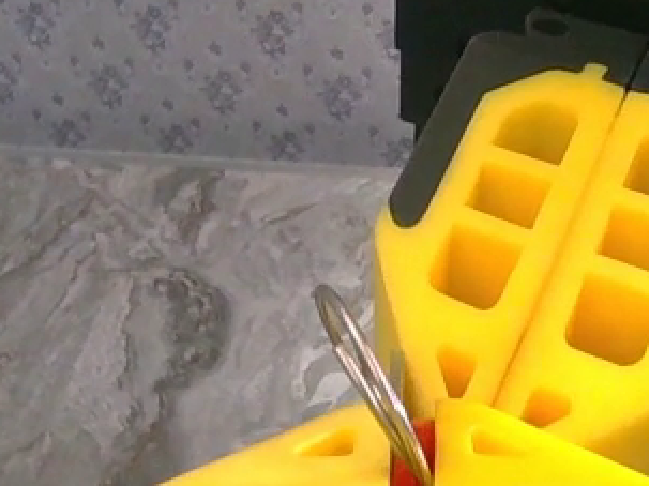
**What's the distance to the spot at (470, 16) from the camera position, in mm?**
147 millimetres

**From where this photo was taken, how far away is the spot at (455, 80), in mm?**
126 millimetres

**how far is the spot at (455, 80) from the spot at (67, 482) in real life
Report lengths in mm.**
483 millimetres

